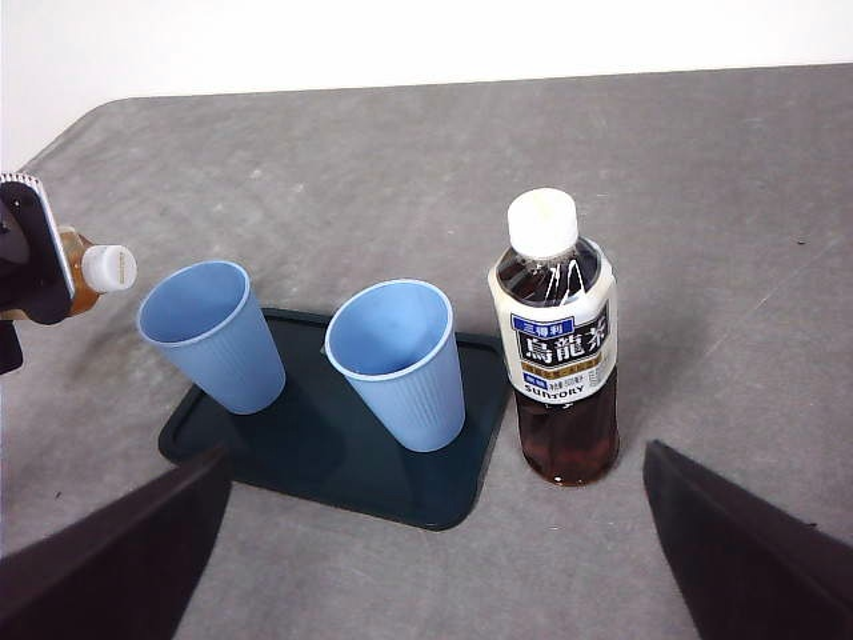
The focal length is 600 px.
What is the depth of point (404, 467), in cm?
42.6
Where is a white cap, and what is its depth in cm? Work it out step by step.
Location: (543, 216)
Edge pixels: (539, 188), (545, 257)
Size in the image = √((545 - 539)² + (257 - 188)²) = 69 px
True size ≈ 3.2 cm
Depth = focal length · true size / size in the image = 600 · 3.2 / 69 = 27.8 cm
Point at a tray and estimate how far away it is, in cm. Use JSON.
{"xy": [317, 447], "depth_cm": 45.1}
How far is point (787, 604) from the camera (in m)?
0.08
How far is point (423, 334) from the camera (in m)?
0.42
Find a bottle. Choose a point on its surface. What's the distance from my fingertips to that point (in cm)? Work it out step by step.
Where the fingertips would meet: at (441, 462), depth ≈ 12.3 cm
Bottle: at (552, 286), depth ≈ 27.8 cm
Ahead = object depth - fingertip depth = 27.8 - 12.3 = 15.5 cm
Right of the fingertips ≈ 5.2 cm
Down from the fingertips ≈ -4.4 cm
Distance = √(ahead² + right² + down²) = √(15.5² + 5.2² + (-4.4)²) = 16.9 cm
